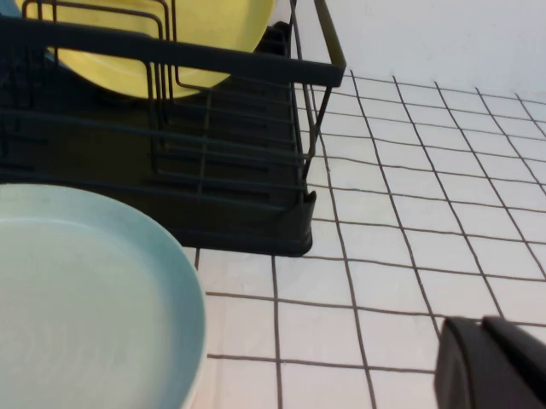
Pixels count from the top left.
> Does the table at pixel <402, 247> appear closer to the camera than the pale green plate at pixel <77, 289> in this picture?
no
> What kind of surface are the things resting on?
A white tiled surface with dark grid lines
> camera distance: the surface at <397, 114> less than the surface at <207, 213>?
no
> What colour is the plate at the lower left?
The plate is a pale blue-green.
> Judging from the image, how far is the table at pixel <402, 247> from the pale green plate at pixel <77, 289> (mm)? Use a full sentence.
The actual distance between the table at pixel <402, 247> and the pale green plate at pixel <77, 289> is close to 228 millimeters.
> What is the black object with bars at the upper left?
It is a dish rack.
